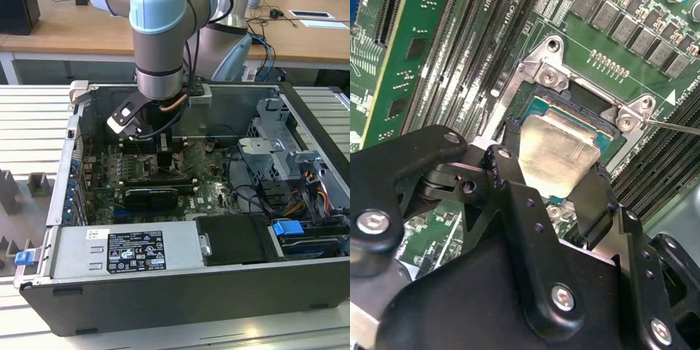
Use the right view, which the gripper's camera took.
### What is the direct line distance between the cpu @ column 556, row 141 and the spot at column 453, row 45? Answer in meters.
about 0.065 m

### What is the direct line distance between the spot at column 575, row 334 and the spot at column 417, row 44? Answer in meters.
about 0.120 m

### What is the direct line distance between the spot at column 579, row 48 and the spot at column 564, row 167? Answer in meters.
about 0.058 m

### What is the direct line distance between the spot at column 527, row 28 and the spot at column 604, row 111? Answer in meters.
about 0.055 m

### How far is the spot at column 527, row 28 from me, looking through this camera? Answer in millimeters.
about 129 mm

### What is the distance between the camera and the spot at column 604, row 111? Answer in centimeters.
about 14.7 cm

